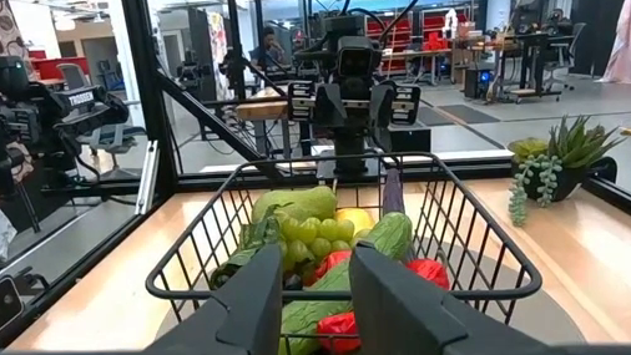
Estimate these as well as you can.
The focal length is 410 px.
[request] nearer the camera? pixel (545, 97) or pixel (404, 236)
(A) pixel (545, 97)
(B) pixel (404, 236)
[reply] (B) pixel (404, 236)
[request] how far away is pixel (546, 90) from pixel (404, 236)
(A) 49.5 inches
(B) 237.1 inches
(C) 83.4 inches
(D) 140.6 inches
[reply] (B) 237.1 inches
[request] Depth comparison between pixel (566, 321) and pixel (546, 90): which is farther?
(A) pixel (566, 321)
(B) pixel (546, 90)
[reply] (B) pixel (546, 90)
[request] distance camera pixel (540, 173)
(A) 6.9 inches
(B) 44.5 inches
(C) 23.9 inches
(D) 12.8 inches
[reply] (C) 23.9 inches
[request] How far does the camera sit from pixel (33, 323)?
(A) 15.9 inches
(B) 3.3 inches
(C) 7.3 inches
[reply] (A) 15.9 inches
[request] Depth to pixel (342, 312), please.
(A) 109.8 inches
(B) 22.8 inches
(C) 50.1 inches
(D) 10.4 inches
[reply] (D) 10.4 inches
